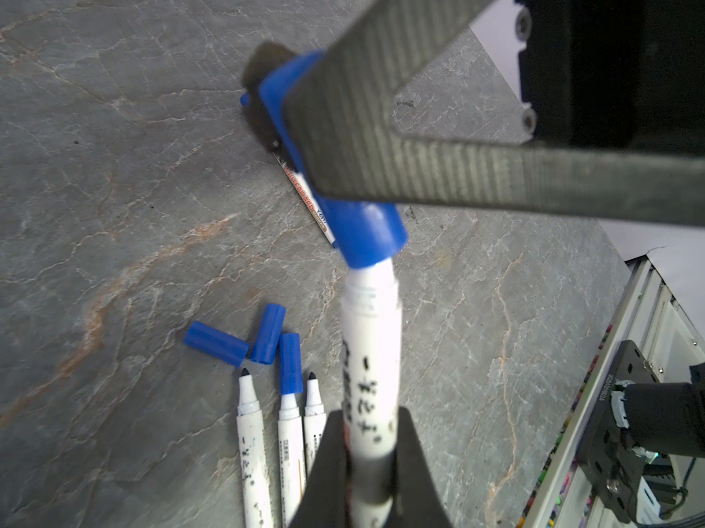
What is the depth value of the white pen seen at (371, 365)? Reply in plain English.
The camera sees the white pen seen at (371, 365) at a depth of 6.4 centimeters.

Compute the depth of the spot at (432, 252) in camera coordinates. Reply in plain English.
From the viewpoint of this photo, the spot at (432, 252) is 28.3 centimeters away.

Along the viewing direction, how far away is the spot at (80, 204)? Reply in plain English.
The spot at (80, 204) has a depth from the camera of 17.7 centimeters.

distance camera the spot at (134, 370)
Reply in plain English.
The camera is separated from the spot at (134, 370) by 16.3 centimeters.

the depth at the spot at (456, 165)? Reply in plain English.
The spot at (456, 165) lies at roughly 4.4 centimeters from the camera.

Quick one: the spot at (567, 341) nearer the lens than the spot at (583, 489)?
no

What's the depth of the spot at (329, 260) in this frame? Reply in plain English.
The camera is separated from the spot at (329, 260) by 23.3 centimeters.

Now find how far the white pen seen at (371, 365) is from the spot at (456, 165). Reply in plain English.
The vector from the spot at (456, 165) to the white pen seen at (371, 365) has a length of 4.1 centimeters.

